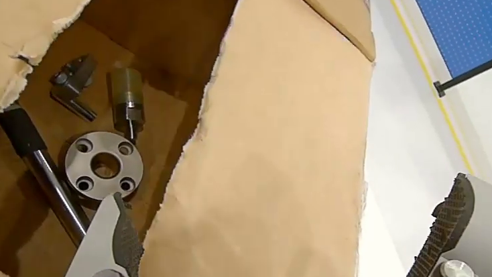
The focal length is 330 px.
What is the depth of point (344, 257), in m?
0.19
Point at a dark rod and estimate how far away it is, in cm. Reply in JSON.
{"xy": [40, 161], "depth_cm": 21.3}
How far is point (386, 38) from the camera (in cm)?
218.2
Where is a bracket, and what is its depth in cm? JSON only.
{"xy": [72, 81], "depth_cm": 25.5}
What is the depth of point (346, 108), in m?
0.24
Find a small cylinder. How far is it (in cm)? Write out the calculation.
Position in the image: (127, 92)
Edges: (122, 67), (132, 143)
Size in the image = √((132 − 122)² + (143 − 67)²) = 77 px
Actual size ≈ 6.7 cm
Depth = focal length × actual size ÷ size in the image = 330 × 6.7 ÷ 77 = 28.7 cm
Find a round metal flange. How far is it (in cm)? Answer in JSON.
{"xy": [102, 164], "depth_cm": 25.8}
